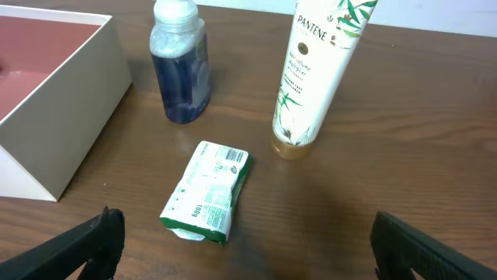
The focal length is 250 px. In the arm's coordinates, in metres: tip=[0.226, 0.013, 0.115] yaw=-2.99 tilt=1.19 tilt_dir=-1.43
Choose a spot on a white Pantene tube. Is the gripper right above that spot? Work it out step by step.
White Pantene tube: at (330, 22)
Going straight down, the gripper lands: below the picture
Gap right in the picture ≈ 0.053 m
Gap up in the picture ≈ 0.130 m
Picture right, in the arm's axes = (cos(yaw), sin(yaw)) = (cos(-2.99), sin(-2.99)) = (-0.989, -0.151)
Picture up, in the arm's axes = (-sin(yaw), cos(yaw)) = (0.151, -0.989)
Move = gap right · picture right + gap up · picture up = 0.053 · (-0.989, -0.151) + 0.130 · (0.151, -0.989) = (-0.033, -0.137) m
Target = tip + move = (0.226, 0.013) + (-0.033, -0.137) = (0.193, -0.124) m
Length of the move = √((-0.033)² + (-0.137)²) = 0.141 m
Lined up (within 0.02 m)? 0.141 ≥ 0.02, so no
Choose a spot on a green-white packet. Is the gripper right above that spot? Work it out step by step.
Green-white packet: at (197, 212)
Going straight down, the gripper lands: below the picture
Gap right in the picture ≈ -0.036 m
Gap up in the picture ≈ 0.054 m
Picture right, in the arm's axes = (cos(yaw), sin(yaw)) = (cos(-2.99), sin(-2.99)) = (-0.989, -0.151)
Picture up, in the arm's axes = (-sin(yaw), cos(yaw)) = (0.151, -0.989)
Move = gap right · picture right + gap up · picture up = -0.036 · (-0.989, -0.151) + 0.054 · (0.151, -0.989) = (0.044, -0.048) m
Target = tip + move = (0.226, 0.013) + (0.044, -0.048) = (0.270, -0.035) m
Length of the move = √(0.044² + (-0.048)²) = 0.065 m
Lined up (within 0.02 m)? 0.065 ≥ 0.02, so no
